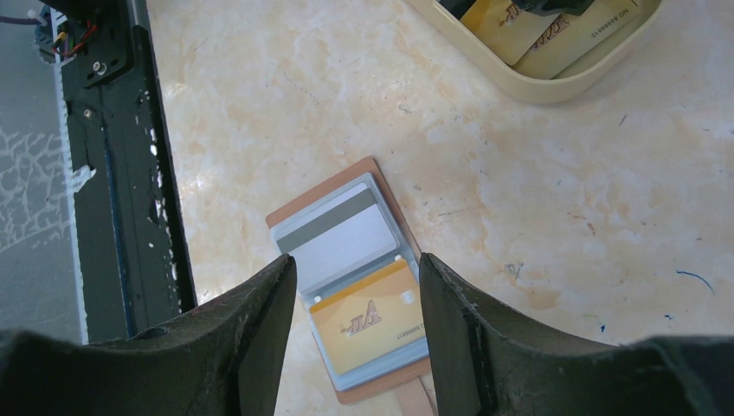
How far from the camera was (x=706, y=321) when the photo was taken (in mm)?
214

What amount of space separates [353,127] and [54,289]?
14.23 inches

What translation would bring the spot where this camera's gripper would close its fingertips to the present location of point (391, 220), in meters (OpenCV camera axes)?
(0.021, -0.013, 0.121)

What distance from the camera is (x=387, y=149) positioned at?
0.29m

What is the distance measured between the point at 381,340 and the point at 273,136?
0.629ft

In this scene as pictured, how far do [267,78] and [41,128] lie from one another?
30.1cm

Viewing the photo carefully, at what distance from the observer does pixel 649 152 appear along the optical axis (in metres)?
0.23

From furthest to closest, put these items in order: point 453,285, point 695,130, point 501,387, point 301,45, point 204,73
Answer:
point 204,73
point 301,45
point 695,130
point 453,285
point 501,387

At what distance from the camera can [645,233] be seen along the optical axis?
0.23 metres

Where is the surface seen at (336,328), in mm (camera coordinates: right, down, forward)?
(-23, 86, 275)

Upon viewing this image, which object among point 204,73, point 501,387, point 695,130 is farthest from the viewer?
point 204,73

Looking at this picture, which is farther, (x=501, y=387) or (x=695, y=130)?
(x=695, y=130)

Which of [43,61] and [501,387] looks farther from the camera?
[43,61]

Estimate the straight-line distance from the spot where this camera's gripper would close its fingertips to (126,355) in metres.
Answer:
0.11

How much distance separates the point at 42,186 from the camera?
41.3cm

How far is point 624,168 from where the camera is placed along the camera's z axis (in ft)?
0.77

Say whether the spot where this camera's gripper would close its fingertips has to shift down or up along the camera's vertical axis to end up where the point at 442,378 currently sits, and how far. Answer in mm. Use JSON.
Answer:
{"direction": "down", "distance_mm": 27}

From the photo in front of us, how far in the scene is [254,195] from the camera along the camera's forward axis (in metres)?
0.33

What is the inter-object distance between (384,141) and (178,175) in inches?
8.13

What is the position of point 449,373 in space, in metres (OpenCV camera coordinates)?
(0.022, 0.043, 0.098)

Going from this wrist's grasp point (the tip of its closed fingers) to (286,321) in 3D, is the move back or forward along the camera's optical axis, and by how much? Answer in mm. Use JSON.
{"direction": "back", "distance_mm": 22}

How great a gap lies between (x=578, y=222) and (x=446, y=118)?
0.12m

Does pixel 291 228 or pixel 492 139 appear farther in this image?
pixel 291 228

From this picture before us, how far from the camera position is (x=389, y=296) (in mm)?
265

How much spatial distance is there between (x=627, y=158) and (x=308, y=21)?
27.0cm

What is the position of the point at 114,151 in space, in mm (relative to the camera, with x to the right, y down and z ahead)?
(-263, -62, 386)

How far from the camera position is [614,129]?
23.9cm
